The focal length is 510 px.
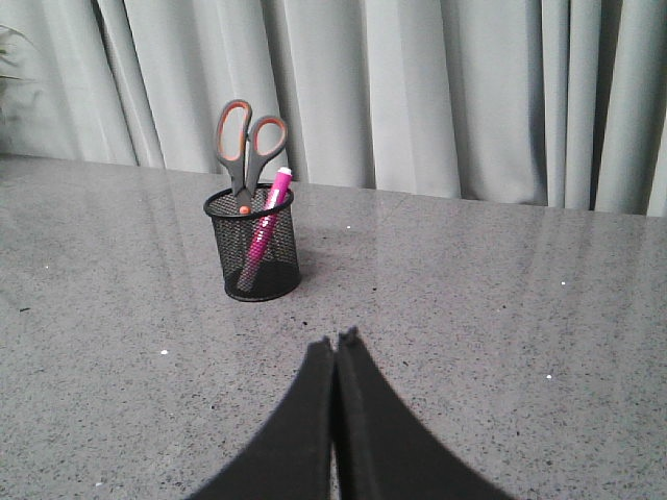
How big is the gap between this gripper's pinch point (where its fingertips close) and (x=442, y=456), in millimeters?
50

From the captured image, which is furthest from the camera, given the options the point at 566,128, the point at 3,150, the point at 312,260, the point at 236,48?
the point at 3,150

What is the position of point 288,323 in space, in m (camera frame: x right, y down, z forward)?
(-0.046, 0.079, 0.476)

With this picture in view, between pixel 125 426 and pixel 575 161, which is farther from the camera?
pixel 575 161

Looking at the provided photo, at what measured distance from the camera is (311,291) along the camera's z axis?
20.68 inches

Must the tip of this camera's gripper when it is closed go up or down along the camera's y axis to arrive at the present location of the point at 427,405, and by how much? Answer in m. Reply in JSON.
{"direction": "down", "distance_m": 0.088}

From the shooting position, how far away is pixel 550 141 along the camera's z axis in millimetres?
663

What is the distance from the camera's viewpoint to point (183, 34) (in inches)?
32.82

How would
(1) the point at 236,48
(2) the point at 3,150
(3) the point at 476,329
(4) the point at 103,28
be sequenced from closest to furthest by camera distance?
(3) the point at 476,329 → (1) the point at 236,48 → (4) the point at 103,28 → (2) the point at 3,150

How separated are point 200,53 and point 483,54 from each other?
461 mm

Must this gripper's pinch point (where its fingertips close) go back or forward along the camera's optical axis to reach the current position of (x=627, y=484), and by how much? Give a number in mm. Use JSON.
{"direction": "forward", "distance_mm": 182}

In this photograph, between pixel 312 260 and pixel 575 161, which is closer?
pixel 312 260

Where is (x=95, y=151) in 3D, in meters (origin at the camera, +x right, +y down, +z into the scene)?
(-0.489, -0.177, 1.037)

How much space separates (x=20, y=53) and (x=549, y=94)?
986 mm

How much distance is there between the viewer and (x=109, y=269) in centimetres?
60.4

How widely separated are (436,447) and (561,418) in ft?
1.061

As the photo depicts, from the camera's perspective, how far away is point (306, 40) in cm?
72.4

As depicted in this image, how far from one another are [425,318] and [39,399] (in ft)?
1.073

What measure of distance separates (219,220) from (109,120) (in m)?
0.604

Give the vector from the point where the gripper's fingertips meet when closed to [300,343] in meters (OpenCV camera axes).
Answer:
(-0.033, 0.059, 0.330)

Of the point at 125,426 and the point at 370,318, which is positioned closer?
the point at 125,426

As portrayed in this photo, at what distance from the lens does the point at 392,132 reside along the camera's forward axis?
2.402 feet

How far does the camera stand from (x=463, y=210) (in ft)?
2.206

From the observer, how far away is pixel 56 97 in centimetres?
102.9

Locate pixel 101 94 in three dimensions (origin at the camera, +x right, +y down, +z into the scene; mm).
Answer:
(-432, -265, 942)

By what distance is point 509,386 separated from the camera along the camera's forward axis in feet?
1.243
